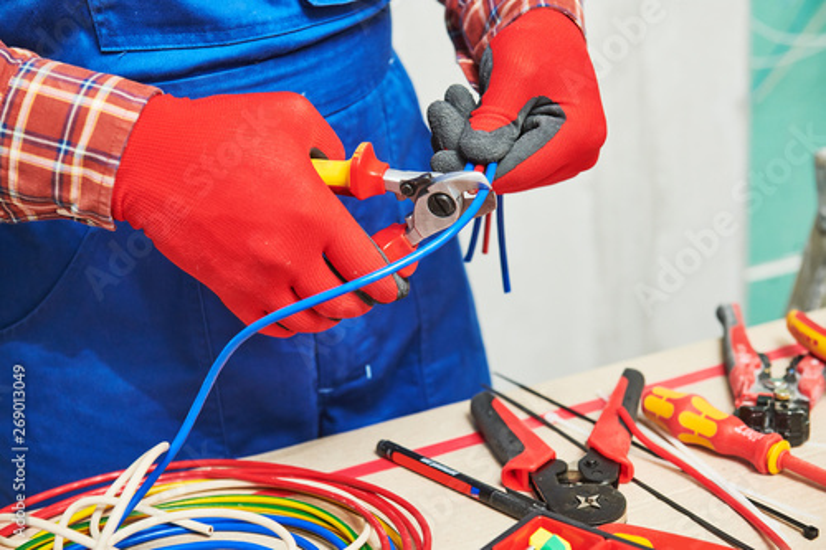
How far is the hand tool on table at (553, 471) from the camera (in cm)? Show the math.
Edges: (470, 417), (626, 508)
Real size ≈ 13.8 cm
Apparent size = √((626 − 470)² + (508 − 417)²) = 181 px
Focal length ≈ 820 px
Depth = focal length × real size / apparent size = 820 × 13.8 / 181 = 62.5 cm
